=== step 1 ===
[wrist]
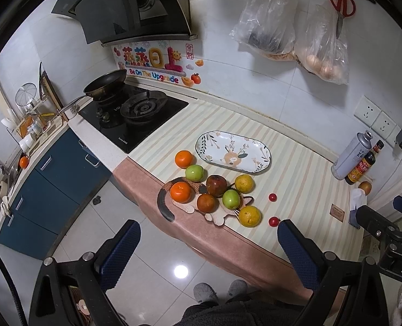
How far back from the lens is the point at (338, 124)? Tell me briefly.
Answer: About 18.4 inches.
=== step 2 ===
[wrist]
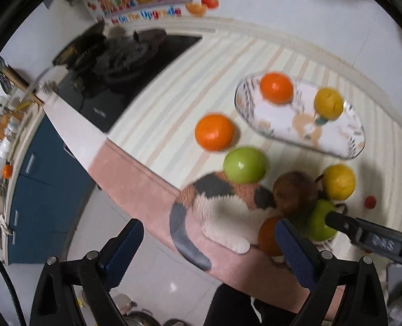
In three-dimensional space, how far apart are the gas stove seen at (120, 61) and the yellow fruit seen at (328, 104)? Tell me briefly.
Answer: About 22.2 inches apart.
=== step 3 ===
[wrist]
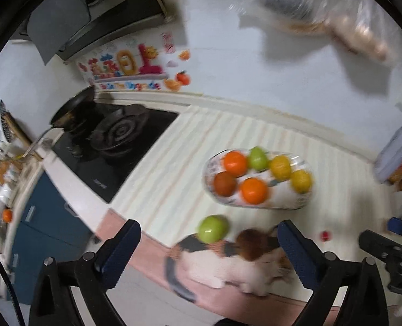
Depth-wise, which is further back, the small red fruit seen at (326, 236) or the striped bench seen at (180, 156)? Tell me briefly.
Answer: The striped bench is further.
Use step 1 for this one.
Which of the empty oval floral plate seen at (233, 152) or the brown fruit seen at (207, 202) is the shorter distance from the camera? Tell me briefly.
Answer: Pretty sure it's the brown fruit.
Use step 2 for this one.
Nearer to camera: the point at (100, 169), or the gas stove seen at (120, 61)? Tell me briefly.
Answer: That would be the point at (100, 169).
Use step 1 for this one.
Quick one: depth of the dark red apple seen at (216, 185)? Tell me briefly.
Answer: Roughly 19.0 inches.
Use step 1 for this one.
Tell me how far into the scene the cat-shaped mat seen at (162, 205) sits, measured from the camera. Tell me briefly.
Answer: 20.2 inches from the camera.
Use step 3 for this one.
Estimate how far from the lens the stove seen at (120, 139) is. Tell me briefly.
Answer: Maybe 21.1 inches.
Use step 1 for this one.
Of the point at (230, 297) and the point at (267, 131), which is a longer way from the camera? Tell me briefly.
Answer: It would be the point at (230, 297).
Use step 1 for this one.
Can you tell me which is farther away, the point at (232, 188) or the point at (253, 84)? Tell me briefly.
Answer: Looks like the point at (253, 84).
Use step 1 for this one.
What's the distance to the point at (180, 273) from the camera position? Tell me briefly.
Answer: 40.0 inches or so.
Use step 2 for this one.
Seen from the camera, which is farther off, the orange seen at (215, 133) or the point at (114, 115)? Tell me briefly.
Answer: Probably the point at (114, 115).
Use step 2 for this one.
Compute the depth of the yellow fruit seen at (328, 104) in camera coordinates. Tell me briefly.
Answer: Roughly 8.5 inches from the viewpoint.
